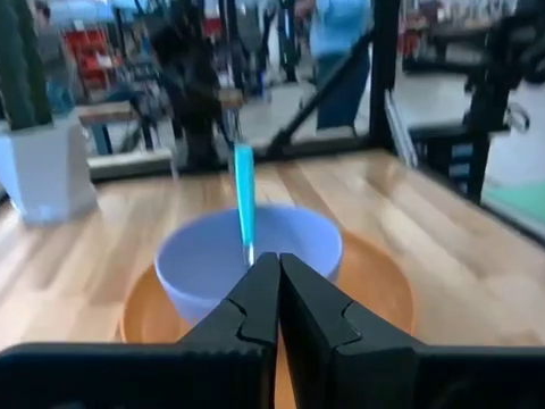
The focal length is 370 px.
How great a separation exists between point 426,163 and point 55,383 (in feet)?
2.809

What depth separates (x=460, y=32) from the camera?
831 mm

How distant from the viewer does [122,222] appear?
1.806ft

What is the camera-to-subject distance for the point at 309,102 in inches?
28.50

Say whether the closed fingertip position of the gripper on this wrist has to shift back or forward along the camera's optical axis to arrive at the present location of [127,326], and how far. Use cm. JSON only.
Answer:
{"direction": "forward", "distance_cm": 19.3}

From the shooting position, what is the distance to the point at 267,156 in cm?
75.0

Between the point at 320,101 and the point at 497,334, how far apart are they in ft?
1.702

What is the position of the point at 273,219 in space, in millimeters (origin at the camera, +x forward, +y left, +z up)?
(366, 0, -15)

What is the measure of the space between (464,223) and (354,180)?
8.01 inches

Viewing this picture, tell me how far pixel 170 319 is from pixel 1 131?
0.433m

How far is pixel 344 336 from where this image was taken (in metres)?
0.061

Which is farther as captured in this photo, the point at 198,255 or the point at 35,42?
the point at 35,42

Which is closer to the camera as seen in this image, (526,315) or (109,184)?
(526,315)

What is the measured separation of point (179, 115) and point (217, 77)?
0.122 m

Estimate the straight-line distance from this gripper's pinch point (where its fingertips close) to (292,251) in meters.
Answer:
0.249

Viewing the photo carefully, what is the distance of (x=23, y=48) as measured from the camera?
0.512 metres

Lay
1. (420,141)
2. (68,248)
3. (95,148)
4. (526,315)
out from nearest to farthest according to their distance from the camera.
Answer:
(526,315)
(68,248)
(420,141)
(95,148)

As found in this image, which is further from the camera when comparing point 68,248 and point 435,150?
point 435,150

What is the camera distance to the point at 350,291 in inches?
14.44

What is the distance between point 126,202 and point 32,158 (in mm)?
156

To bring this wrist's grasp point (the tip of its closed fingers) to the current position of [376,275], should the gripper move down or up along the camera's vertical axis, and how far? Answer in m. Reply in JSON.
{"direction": "down", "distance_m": 0.052}

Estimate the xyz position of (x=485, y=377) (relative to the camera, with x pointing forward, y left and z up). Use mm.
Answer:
(36, -21, -17)

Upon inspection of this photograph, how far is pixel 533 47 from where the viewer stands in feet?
2.194

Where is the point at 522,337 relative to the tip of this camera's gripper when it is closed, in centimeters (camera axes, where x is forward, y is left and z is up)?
(19.7, -19.9, -8.8)

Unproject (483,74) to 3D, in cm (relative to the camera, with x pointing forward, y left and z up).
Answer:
(75.9, -42.1, 26.0)

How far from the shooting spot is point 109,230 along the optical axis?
528 mm

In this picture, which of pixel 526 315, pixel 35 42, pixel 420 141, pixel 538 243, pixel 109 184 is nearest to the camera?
pixel 526 315
